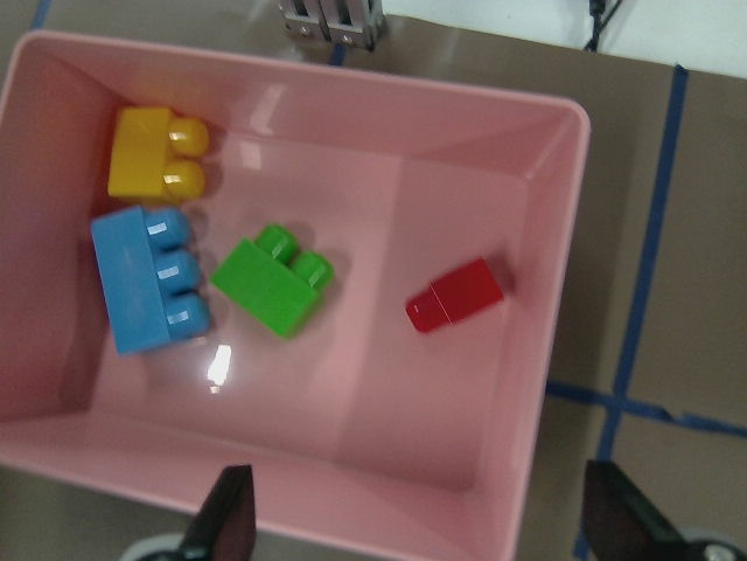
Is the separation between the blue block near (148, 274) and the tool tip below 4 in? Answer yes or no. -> No
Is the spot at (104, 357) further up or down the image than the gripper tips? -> Up
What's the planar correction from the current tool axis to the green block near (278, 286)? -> 3.1 in to the left, then 1.2 in up
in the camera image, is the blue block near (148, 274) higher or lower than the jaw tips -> Higher
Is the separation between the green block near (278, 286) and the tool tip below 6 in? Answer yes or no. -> No
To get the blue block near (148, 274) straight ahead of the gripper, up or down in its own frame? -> Up
